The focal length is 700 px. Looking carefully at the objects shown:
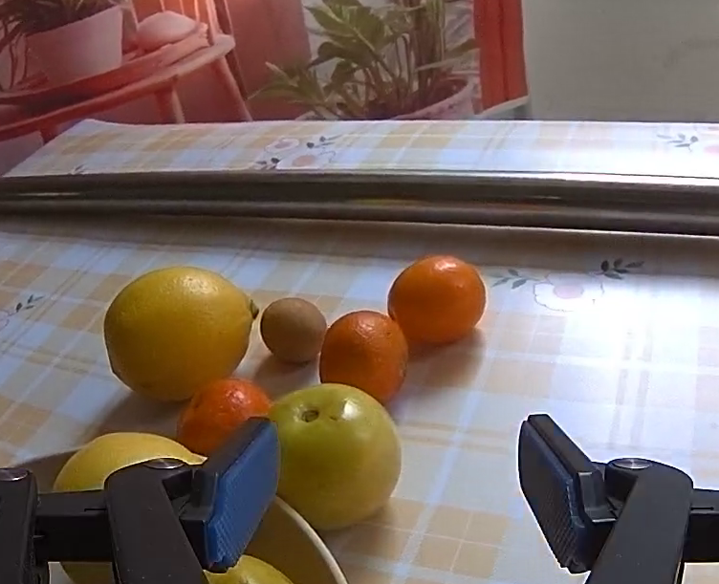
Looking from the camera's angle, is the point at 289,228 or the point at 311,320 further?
the point at 289,228

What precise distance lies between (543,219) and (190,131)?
350 mm

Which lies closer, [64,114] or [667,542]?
[667,542]

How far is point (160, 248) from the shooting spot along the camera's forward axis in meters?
0.42

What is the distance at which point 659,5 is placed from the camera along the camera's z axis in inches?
47.37

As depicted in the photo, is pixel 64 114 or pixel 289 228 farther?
pixel 64 114

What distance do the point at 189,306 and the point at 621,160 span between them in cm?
26.4

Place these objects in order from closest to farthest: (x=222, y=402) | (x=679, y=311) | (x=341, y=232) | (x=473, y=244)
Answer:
(x=222, y=402), (x=679, y=311), (x=473, y=244), (x=341, y=232)

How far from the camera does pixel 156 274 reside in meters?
0.29

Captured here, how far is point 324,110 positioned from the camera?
110.1 centimetres

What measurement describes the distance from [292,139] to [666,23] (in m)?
1.03

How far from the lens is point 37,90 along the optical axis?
2.975ft

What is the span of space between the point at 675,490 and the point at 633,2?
1.35m

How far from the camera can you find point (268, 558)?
206 mm

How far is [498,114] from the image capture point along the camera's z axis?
1221mm

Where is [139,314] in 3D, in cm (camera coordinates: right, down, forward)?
(-8.7, 0.9, 27.5)

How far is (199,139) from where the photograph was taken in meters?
0.56

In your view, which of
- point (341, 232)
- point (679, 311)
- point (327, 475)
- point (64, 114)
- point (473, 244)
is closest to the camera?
point (327, 475)

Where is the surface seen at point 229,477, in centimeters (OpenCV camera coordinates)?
(-2.0, 2.8, 10.4)

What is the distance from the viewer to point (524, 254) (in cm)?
33.7

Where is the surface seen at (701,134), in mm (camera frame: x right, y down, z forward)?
(216, -99, 408)

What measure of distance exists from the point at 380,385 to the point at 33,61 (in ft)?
2.80

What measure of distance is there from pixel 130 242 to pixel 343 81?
0.73m
